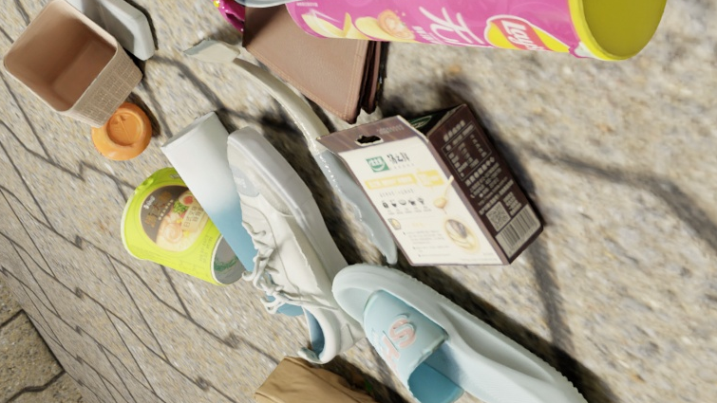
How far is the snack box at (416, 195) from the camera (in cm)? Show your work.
Opposite edges: (385, 117), (496, 265)
Physical size across the line of sight ≈ 12.8 cm
Apparent size = sqrt((496 - 385)^2 + (265 - 117)^2) = 185 px
Focal length ≈ 870 px
Depth = focal length * physical size / apparent size = 870 * 12.8 / 185 = 60.2 cm
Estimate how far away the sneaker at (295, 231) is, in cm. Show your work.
Opposite edges: (231, 133), (341, 353)
Physical size across the line of sight ≈ 22.6 cm
Apparent size = sqrt((341 - 231)^2 + (353 - 133)^2) = 246 px
Depth = focal length * physical size / apparent size = 870 * 22.6 / 246 = 79.9 cm
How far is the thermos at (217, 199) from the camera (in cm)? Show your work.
Opposite edges: (166, 142), (253, 268)
Physical size across the line of sight ≈ 15.2 cm
Apparent size = sqrt((253 - 166)^2 + (268 - 142)^2) = 153 px
Depth = focal length * physical size / apparent size = 870 * 15.2 / 153 = 86.4 cm
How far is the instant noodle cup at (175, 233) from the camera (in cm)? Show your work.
Opposite edges: (151, 174), (230, 283)
Physical size across the line of sight ≈ 14.8 cm
Apparent size = sqrt((230 - 151)^2 + (283 - 174)^2) = 135 px
Depth = focal length * physical size / apparent size = 870 * 14.8 / 135 = 95.4 cm
